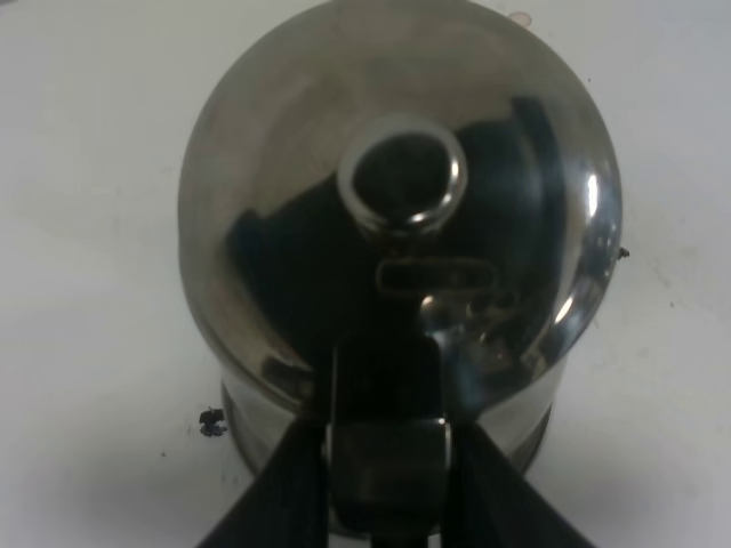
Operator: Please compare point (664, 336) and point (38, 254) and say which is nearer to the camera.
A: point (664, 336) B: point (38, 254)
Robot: A
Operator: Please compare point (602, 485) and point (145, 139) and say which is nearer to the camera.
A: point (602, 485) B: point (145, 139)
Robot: A
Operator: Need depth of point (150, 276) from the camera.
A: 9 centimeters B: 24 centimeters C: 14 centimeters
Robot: B
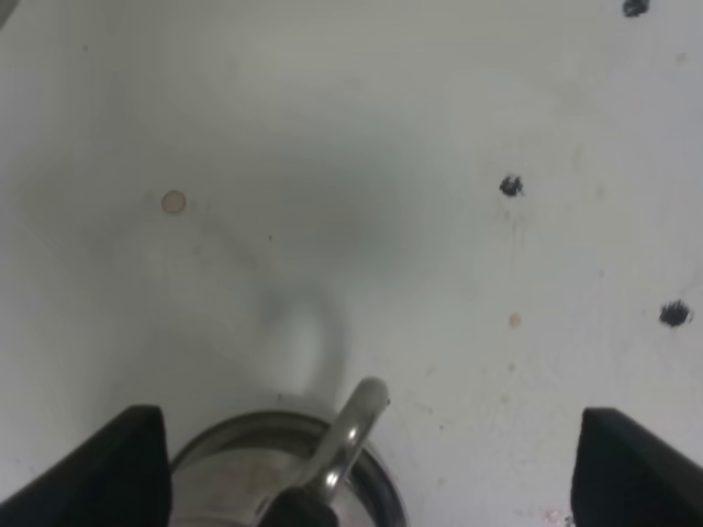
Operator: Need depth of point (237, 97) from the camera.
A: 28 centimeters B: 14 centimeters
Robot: A
